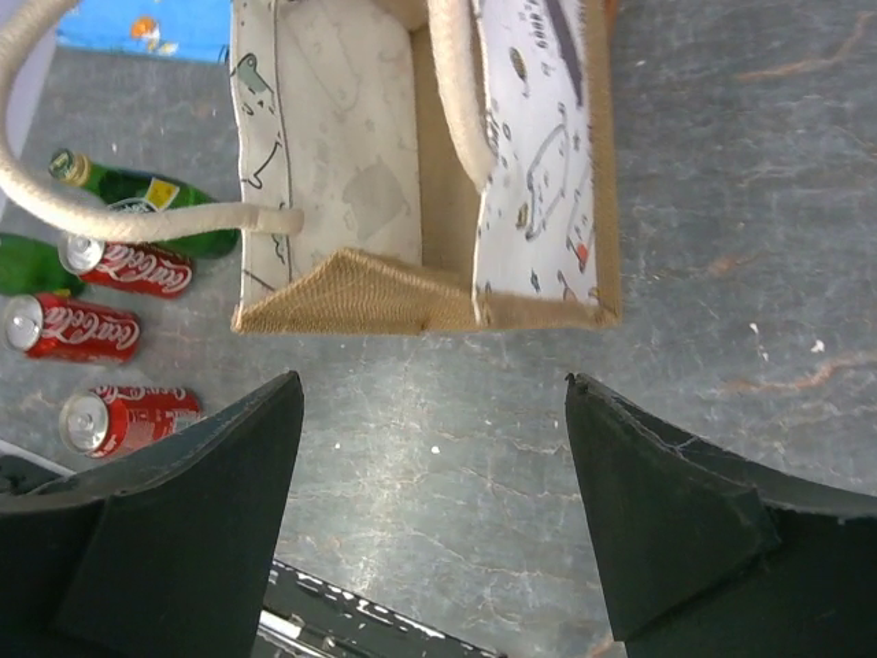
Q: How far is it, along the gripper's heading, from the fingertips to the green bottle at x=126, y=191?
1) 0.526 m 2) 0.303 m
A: 2) 0.303 m
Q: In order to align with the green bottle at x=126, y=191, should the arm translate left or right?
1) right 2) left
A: 2) left
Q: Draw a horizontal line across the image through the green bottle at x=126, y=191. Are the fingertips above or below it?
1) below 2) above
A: 1) below
